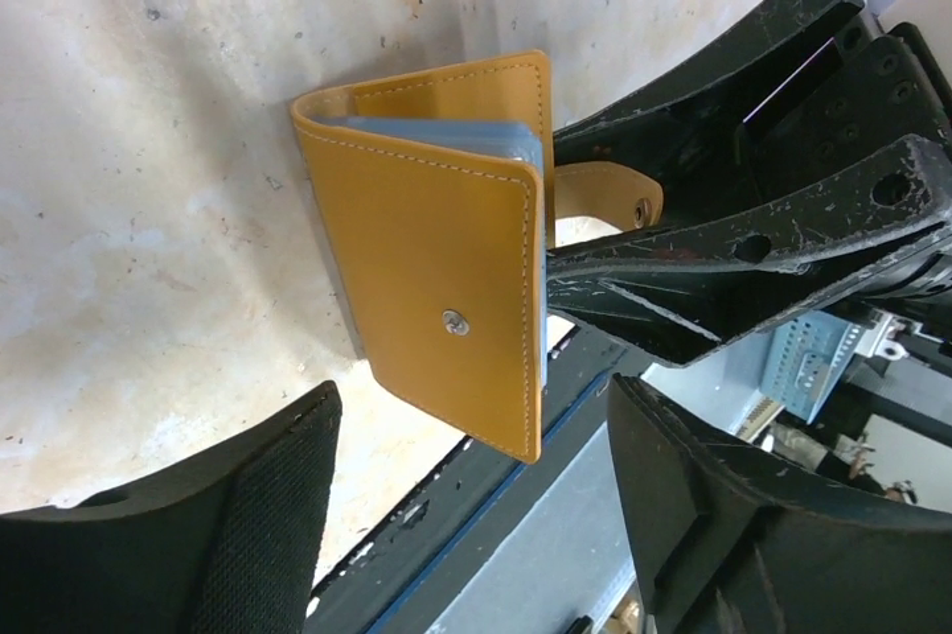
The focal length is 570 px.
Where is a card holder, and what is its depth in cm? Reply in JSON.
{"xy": [436, 211], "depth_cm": 13.9}
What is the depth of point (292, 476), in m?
0.107
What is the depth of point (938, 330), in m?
0.238
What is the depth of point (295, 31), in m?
0.151
